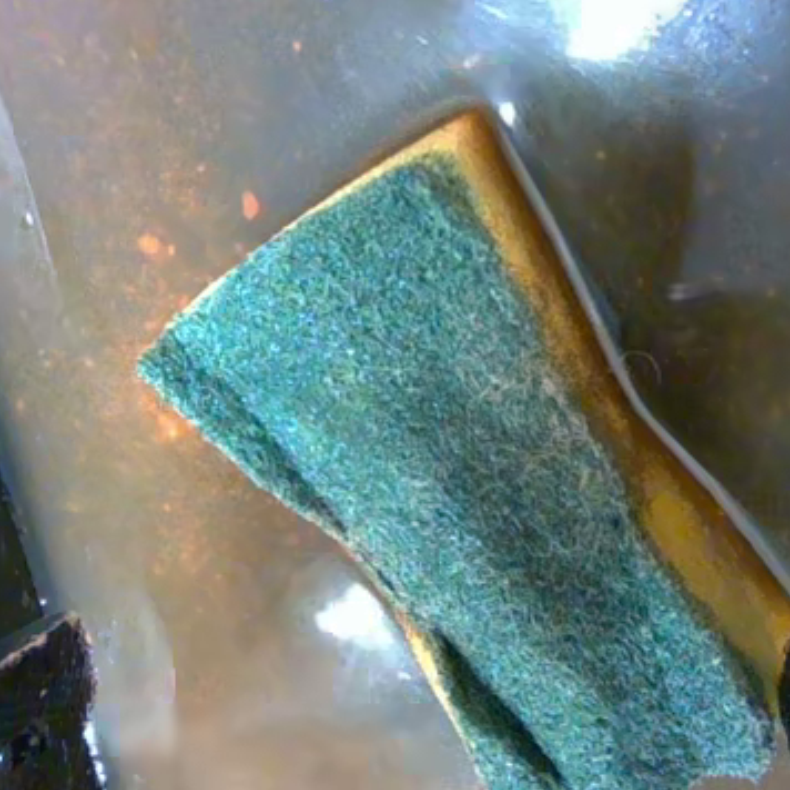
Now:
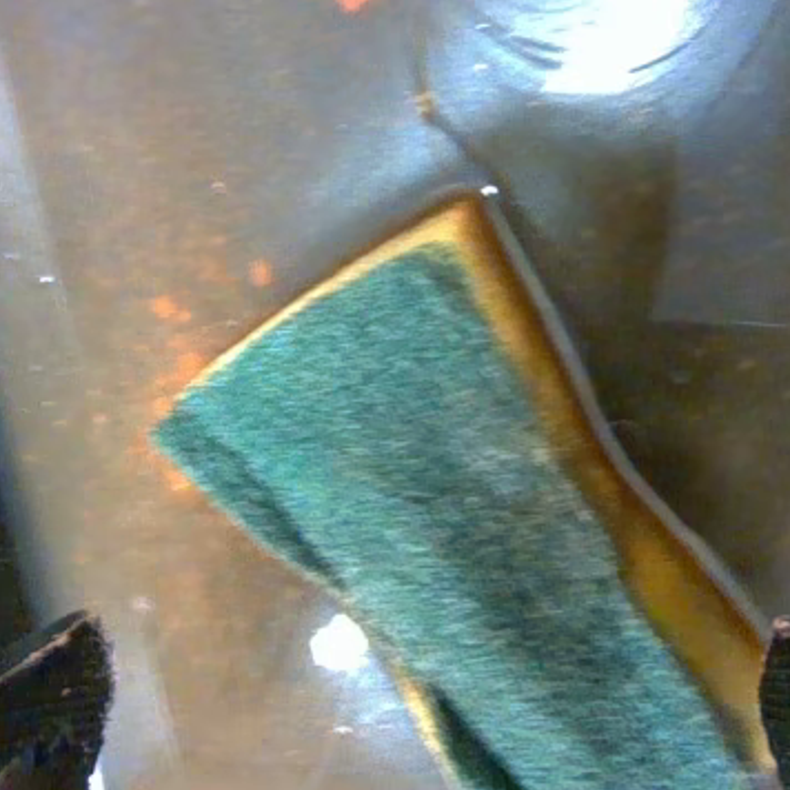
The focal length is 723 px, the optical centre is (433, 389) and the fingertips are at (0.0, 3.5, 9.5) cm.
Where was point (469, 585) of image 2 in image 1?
[472, 521]
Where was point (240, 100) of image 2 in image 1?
[222, 8]
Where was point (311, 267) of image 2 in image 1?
[303, 196]
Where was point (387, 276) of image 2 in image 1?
[383, 188]
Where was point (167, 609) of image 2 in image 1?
[166, 558]
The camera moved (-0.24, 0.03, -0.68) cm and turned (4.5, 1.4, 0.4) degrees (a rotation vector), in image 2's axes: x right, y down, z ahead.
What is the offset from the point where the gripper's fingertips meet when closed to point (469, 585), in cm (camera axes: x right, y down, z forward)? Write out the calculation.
Match in image 1: (472, 521)
Lens distortion: small
Without the rotation = (472, 521) rotated by (-4.5, -1.4, -0.4) degrees = (456, 580)
Parallax in x = 456 - 469 = -13 px
Pixels from centre = 456 - 433 = 23 px
Depth = (focal length * move right - pixels from centre * move ahead) / parallax = (723 * (-0.24) - 23 * (-0.68)) / (-13) = (-173.52 - (-15.64)) / (-13) = -157.88 / (-13) = 12.1 cm
Right of the camera = (x - centre x) * depth / focal length = (469 - 433) * 12.1 / 723 = 0.6 cm
Down from the camera = (y - centre y) * depth / focal length = (585 - 389) * 12.1 / 723 = 3.3 cm
Offset = (right, down, depth) - fingertips = (0.6, 3.3, 12.1) - (0.0, 3.5, 9.5) = (0.6, -0.2, 2.6) cm
Between the fingers? no
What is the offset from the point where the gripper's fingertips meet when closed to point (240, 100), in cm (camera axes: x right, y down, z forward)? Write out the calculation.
Match in image 1: (222, 8)
Lens distortion: small
Without the rotation = (222, 8) rotated by (-4.5, -1.4, -0.4) degrees = (208, 77)
Parallax in x = 208 - 240 = -32 px
Pixels from centre = 208 - 433 = -225 px
Depth = (focal length * move right - pixels from centre * move ahead) / parallax = (723 * (-0.24) - (-225) * (-0.68)) / (-32) = (-173.52 - 153) / (-32) = -326.52 / (-32) = 10.2 cm
Right of the camera = (x - centre x) * depth / focal length = (240 - 433) * 10.2 / 723 = -2.7 cm
Down from the camera = (y - centre y) * depth / focal length = (100 - 389) * 10.2 / 723 = -4.1 cm
Offset = (right, down, depth) - fingertips = (-2.7, -4.1, 10.2) - (0.0, 3.5, 9.5) = (-2.7, -7.6, 0.7) cm
Between the fingers? no
